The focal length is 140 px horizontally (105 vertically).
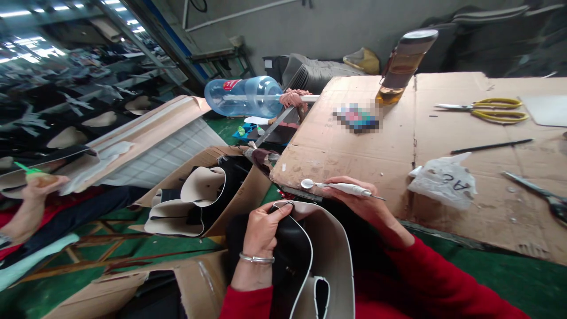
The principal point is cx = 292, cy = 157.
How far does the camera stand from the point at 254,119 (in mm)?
1536

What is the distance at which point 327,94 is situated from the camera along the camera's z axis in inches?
23.04

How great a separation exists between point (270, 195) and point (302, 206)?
2.615 feet

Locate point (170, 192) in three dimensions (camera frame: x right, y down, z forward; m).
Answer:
(-0.744, 0.282, 0.846)

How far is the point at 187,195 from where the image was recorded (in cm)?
67.7

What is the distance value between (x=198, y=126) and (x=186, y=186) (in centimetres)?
61.6

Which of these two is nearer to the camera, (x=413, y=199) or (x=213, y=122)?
(x=413, y=199)

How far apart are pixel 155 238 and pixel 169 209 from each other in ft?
1.995

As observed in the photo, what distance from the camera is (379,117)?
0.408 meters

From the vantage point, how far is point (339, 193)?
0.275 metres

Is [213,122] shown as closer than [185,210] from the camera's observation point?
No

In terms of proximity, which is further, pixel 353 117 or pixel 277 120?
pixel 277 120

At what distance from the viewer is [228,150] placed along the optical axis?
996mm

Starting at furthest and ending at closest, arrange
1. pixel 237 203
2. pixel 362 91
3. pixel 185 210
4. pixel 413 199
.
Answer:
pixel 185 210 → pixel 237 203 → pixel 362 91 → pixel 413 199

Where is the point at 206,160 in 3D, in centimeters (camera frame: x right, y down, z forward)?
(-64.1, 3.0, 104.0)

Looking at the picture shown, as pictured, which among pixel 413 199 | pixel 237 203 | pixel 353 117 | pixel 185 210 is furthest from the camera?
pixel 185 210

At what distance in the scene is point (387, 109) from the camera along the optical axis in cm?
46.4

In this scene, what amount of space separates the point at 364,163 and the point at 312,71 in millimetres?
888

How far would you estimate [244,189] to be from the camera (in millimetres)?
730

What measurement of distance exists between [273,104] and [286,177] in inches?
21.61

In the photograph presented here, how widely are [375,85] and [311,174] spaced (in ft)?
1.844

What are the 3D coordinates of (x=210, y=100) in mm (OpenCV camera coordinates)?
(-443, -411, 752)

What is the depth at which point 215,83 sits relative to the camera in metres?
0.719
